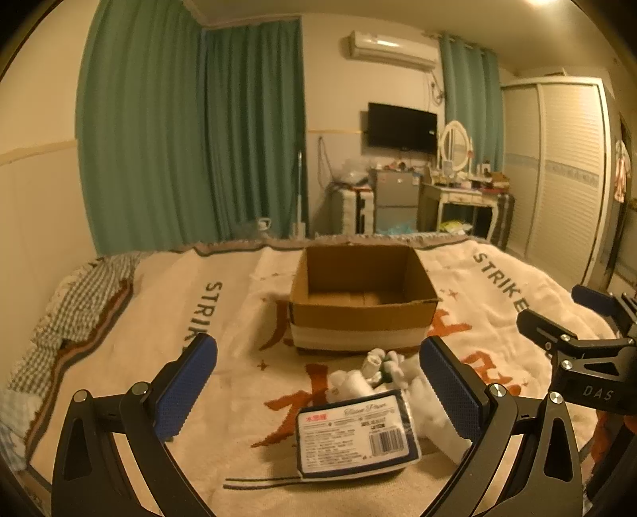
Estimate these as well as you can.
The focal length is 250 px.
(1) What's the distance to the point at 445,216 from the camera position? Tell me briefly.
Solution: The distance between the lens and the point at 445,216 is 207.9 centimetres.
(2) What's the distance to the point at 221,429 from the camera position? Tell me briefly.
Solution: The distance between the lens and the point at 221,429 is 25.5 centimetres.
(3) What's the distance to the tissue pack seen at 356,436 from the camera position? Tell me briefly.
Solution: The distance between the lens and the tissue pack seen at 356,436 is 18.6 centimetres.
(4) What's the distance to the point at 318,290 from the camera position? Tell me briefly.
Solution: The distance between the lens and the point at 318,290 is 51.9 centimetres.
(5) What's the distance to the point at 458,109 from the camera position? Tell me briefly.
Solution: The distance between the lens and the point at 458,109 is 178.9 centimetres.
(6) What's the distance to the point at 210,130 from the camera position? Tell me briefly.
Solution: The distance between the lens and the point at 210,130 is 179.9 centimetres.
